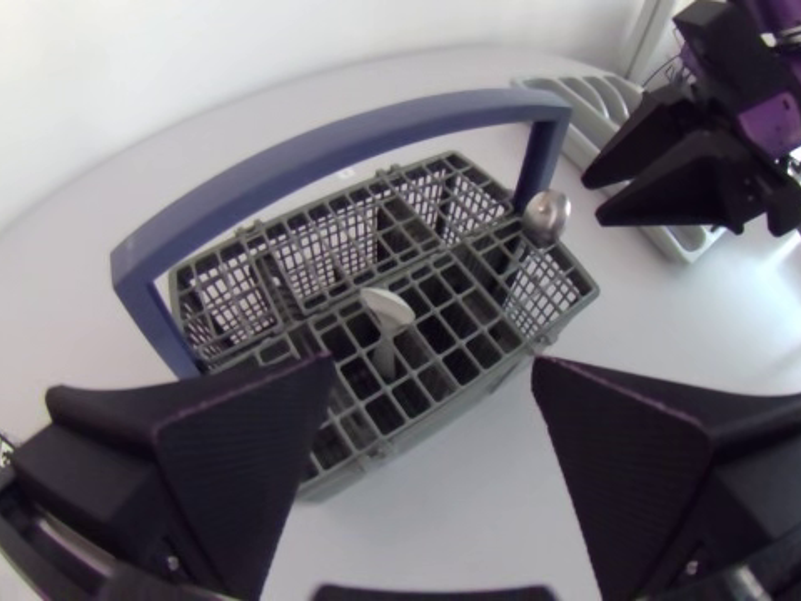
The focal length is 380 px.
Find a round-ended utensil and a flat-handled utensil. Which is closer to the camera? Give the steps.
Round-ended utensil: at (546, 207), depth ~ 21.5 cm
Flat-handled utensil: at (387, 318), depth ~ 18.0 cm
Comparison: 18.0 < 21.5
Closer: flat-handled utensil
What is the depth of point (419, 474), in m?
0.248
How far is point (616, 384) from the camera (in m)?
0.067
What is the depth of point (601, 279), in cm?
37.4
